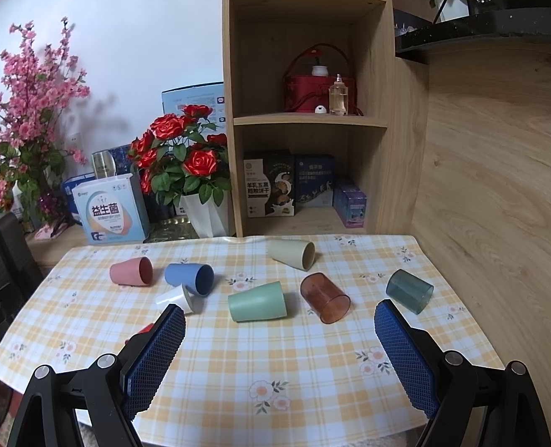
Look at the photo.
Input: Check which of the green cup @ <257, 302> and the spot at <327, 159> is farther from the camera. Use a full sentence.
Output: Of the green cup @ <257, 302> and the spot at <327, 159>, the more remote from the camera is the spot at <327, 159>.
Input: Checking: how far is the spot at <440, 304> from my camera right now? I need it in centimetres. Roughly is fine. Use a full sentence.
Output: The camera sees the spot at <440, 304> at a depth of 48cm.
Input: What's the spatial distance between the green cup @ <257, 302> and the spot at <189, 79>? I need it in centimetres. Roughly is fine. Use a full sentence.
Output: A straight line from the green cup @ <257, 302> to the spot at <189, 79> would be 86cm long.
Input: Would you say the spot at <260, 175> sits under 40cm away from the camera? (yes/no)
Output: No.
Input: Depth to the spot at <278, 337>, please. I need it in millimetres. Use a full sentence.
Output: The spot at <278, 337> has a depth from the camera of 445mm.
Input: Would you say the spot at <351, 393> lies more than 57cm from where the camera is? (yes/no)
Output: No.
